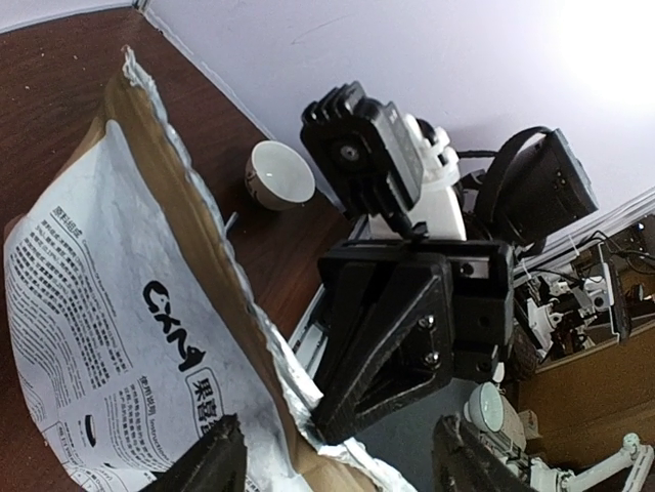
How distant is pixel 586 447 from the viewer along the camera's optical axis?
1.820 meters

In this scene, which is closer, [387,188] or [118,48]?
[387,188]

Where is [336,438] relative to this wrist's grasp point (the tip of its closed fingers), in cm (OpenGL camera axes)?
(-0.1, -1.4, -2.3)

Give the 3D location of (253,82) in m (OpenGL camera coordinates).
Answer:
(-0.171, 0.357, -0.635)

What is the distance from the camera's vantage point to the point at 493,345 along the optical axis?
151 mm

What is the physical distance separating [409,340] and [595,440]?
2769 mm

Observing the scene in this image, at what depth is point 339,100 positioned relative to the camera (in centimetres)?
11.4

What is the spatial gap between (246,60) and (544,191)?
0.645m

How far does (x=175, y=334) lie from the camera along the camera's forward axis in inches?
4.64

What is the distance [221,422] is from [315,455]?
0.049 metres

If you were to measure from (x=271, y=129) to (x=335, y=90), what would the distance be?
2.014ft

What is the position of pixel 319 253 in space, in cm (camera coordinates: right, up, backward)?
(-2.8, 0.4, -57.9)

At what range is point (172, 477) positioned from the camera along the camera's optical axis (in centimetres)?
5.8

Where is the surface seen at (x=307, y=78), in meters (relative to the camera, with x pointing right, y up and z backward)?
(-0.055, 0.338, -0.597)

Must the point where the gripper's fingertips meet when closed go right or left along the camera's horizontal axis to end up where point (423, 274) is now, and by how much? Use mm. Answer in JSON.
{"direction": "right", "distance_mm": 35}

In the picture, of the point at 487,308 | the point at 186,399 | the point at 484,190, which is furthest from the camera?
the point at 484,190

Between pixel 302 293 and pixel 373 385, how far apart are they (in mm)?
375

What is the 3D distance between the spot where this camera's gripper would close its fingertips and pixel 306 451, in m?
0.031

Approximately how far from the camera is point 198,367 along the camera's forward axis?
11.7 cm

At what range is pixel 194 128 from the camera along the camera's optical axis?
1.675ft

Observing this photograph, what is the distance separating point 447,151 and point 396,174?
1.30 inches

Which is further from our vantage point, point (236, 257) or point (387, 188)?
point (236, 257)

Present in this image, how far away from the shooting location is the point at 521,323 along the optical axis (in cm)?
113.5

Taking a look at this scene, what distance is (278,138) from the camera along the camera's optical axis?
0.697m

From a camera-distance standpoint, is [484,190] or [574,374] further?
[574,374]

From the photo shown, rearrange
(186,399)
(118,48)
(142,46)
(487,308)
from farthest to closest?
(142,46), (118,48), (487,308), (186,399)

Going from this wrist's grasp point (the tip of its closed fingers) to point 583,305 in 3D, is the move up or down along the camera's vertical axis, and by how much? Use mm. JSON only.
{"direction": "down", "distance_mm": 66}
